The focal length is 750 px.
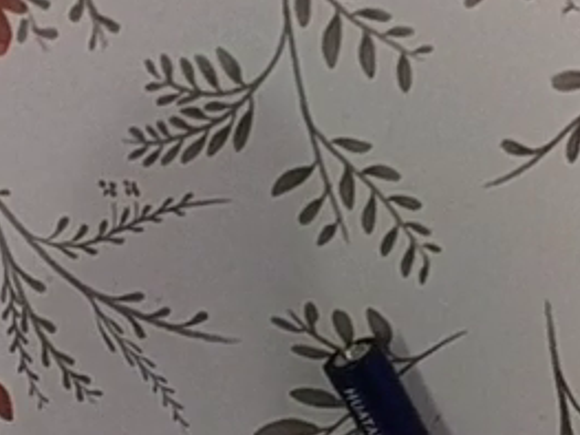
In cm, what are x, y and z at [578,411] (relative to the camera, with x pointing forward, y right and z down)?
(12.7, 5.2, 3.6)

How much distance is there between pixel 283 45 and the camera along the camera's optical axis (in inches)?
4.58

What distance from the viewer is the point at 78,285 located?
0.409 feet

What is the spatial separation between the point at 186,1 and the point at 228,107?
0.060ft

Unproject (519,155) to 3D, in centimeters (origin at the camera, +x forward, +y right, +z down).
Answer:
(11.9, 3.7, -1.0)

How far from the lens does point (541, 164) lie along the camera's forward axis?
119 mm

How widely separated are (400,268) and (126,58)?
56 millimetres

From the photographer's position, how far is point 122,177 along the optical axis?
121 millimetres

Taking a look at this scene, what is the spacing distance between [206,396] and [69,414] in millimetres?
26

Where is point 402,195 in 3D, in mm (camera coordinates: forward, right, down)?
(120, 18, -4)

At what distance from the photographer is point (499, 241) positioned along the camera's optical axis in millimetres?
121

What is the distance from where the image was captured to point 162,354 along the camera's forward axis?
127 mm

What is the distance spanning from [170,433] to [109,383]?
0.014 metres

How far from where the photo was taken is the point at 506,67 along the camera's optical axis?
11.6 cm

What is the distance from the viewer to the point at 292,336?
0.125 meters

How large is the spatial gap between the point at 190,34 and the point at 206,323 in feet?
0.154

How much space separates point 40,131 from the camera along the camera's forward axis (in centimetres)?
12.0

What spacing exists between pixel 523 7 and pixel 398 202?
0.124ft
